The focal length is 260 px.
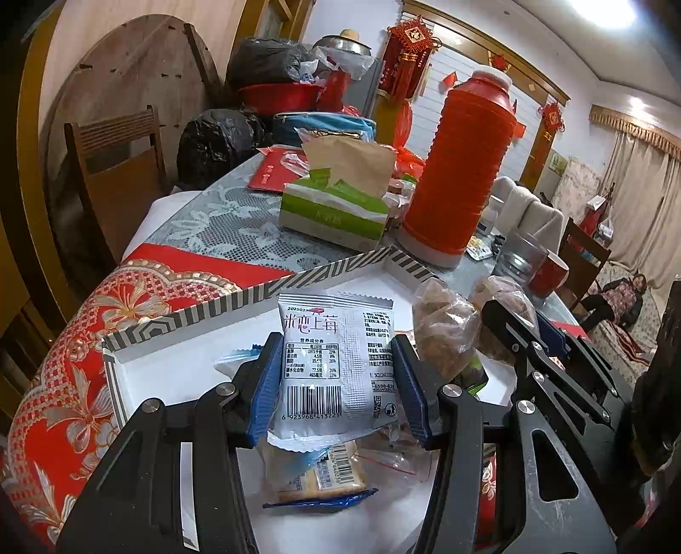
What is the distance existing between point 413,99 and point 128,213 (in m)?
2.804

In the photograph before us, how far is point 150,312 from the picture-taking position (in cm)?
20.4

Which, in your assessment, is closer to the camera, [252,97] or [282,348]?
[282,348]

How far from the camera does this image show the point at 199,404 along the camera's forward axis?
6.5 cm

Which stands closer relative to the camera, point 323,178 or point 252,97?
point 323,178

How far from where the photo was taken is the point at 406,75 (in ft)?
6.693

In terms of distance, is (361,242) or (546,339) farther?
(361,242)

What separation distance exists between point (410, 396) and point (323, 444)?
0.041 metres

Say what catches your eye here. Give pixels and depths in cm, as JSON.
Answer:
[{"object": "silver snack packet", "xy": [336, 362], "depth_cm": 11.0}, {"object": "cracker pack", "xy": [317, 475], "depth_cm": 12.1}]

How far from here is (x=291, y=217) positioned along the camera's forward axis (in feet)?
1.232

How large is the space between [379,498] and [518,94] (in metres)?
3.801

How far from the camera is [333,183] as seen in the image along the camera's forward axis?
36.4 centimetres

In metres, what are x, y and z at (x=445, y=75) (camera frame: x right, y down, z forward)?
(1.193, -2.232, 2.064)

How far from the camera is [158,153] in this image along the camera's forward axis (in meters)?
0.642

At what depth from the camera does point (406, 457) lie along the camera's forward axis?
152 millimetres

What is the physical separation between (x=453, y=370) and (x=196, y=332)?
197 mm

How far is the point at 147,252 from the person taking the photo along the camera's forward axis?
0.266 metres

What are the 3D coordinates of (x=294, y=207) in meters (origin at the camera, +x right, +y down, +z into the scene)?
(-0.061, -0.102, 0.365)
